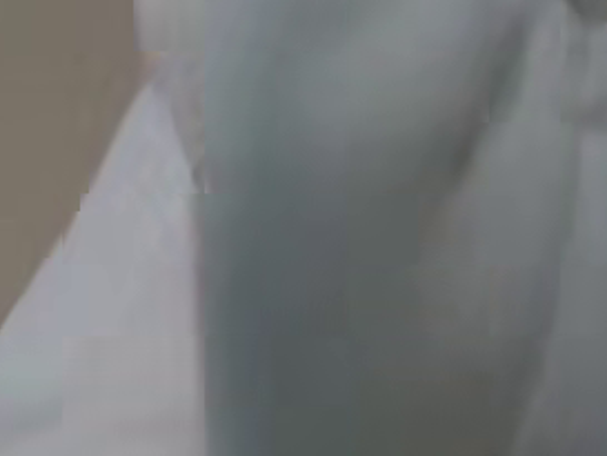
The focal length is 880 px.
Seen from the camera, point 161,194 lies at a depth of 10 in.
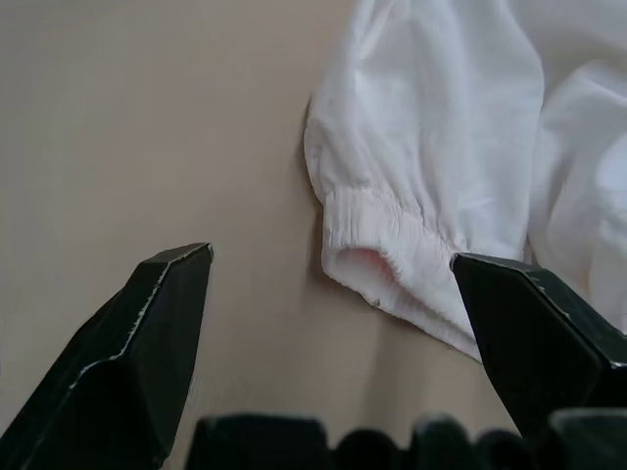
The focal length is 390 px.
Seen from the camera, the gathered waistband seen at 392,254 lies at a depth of 5 in.
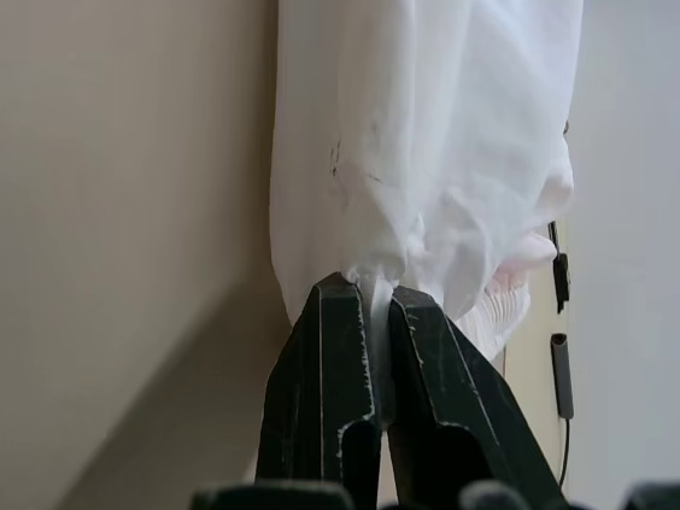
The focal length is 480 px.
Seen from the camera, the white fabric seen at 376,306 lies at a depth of 3 in.
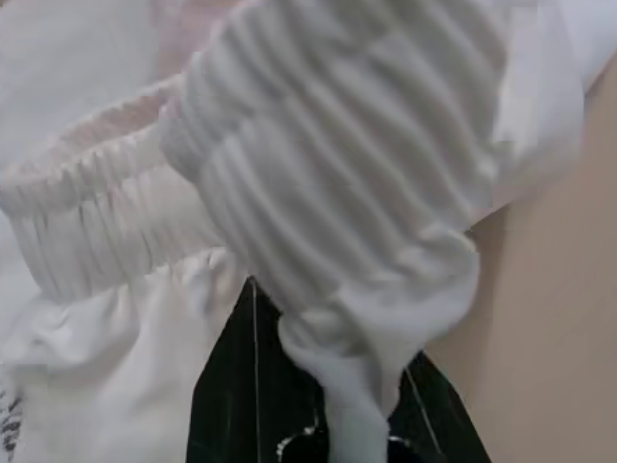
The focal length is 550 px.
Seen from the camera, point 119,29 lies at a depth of 9 in.
